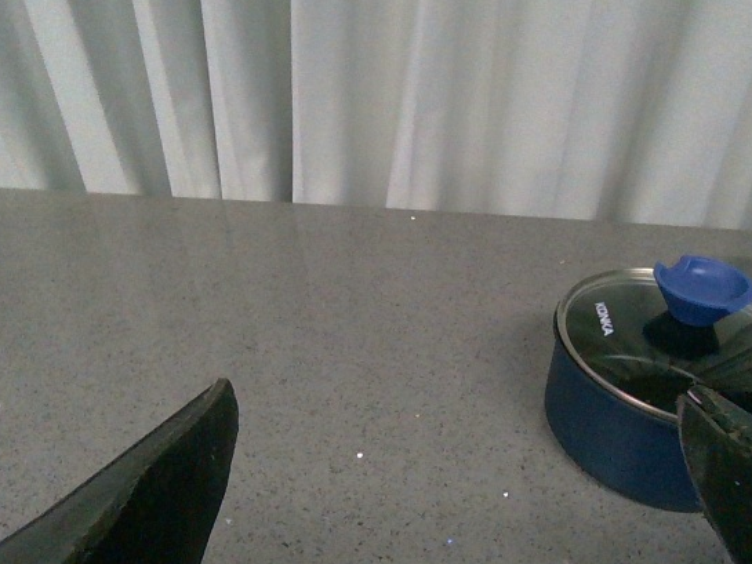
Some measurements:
<question>To get rid of the lid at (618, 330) with a single half-width crop, which side should I cut away, right or left? Return JSON.</question>
<answer>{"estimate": "right"}</answer>
<question>Measured horizontally, which side edge of the photo is a shorter distance from the lid: left or right? Return JSON.</question>
<answer>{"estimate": "right"}</answer>
